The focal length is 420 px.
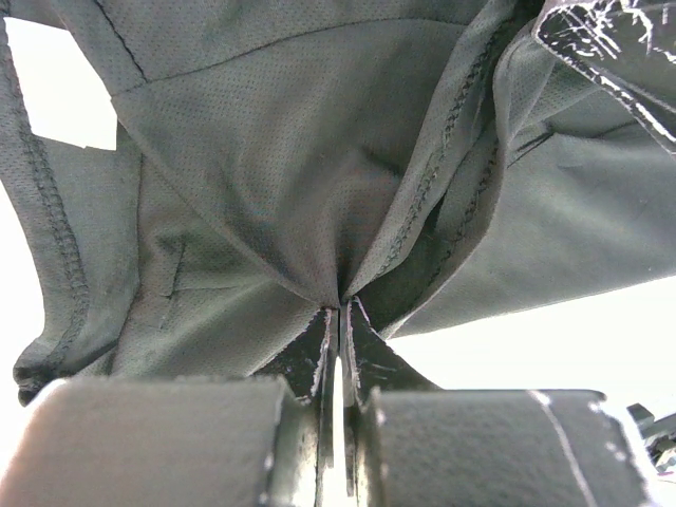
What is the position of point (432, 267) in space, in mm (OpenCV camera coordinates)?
(34, 5, 159)

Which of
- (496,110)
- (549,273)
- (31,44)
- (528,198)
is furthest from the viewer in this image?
(549,273)

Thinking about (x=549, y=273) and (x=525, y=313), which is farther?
(x=525, y=313)

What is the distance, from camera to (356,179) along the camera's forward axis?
0.441 ft

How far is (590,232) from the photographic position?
21.3cm

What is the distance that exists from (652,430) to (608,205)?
0.326m

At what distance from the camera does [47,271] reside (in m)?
0.139

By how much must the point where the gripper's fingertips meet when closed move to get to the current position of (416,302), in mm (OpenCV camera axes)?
(29, -1, 8)

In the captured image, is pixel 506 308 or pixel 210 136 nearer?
pixel 210 136

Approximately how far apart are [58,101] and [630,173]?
0.774ft

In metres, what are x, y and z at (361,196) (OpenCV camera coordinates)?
(0.006, -0.019, 0.134)

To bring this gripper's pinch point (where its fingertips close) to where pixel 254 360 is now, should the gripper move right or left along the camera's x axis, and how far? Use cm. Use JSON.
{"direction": "left", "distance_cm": 3.5}

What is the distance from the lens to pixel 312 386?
0.245ft

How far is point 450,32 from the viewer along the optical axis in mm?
136

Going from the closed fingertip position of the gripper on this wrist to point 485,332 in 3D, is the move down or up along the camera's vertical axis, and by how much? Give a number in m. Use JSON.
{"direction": "down", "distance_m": 0.027}

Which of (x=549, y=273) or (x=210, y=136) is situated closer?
(x=210, y=136)

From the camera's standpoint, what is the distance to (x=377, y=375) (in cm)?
8.2

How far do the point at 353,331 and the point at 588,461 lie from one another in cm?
8.2

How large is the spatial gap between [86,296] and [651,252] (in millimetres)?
283

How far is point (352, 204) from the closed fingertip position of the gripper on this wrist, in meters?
0.039

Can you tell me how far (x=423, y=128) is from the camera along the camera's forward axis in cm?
13.0

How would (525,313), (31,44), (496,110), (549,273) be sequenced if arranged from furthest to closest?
(525,313), (549,273), (496,110), (31,44)

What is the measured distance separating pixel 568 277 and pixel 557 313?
37 mm

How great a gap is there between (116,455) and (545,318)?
26.7cm

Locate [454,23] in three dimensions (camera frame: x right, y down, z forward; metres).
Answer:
(0.037, -0.077, 0.136)

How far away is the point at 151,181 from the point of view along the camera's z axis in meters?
0.134

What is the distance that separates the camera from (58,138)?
0.123m
